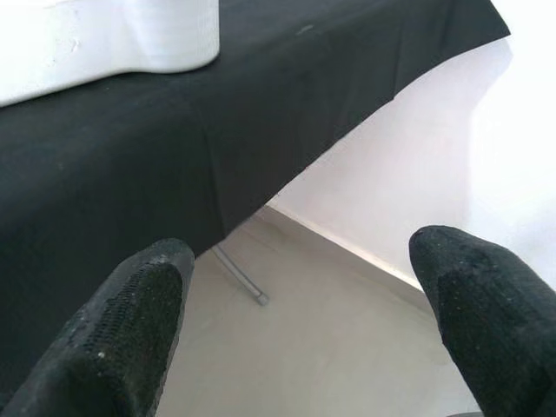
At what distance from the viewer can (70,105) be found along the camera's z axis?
0.178 meters

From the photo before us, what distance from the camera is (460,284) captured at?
2.90 inches

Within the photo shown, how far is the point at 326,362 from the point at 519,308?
897 millimetres

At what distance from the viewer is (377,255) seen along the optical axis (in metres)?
0.949

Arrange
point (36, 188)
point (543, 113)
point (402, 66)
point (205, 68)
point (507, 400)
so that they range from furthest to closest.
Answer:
point (543, 113) > point (402, 66) > point (205, 68) > point (36, 188) > point (507, 400)

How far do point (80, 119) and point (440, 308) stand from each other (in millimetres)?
178

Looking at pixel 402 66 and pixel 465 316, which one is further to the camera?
pixel 402 66

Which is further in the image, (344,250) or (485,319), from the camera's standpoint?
(344,250)

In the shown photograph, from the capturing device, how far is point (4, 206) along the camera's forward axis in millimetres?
143

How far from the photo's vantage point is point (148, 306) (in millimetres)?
70

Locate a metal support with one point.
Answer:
(244, 278)

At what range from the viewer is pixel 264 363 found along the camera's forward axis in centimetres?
85.6

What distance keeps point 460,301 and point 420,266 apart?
19 millimetres

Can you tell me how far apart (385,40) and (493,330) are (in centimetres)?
30.6

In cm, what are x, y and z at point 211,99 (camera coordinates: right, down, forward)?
(-4.0, -6.3, 20.3)

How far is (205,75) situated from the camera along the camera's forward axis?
0.208m

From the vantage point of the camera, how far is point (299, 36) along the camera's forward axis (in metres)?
0.242

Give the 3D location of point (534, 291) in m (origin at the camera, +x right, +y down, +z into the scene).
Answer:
(0.045, 0.014, 0.062)
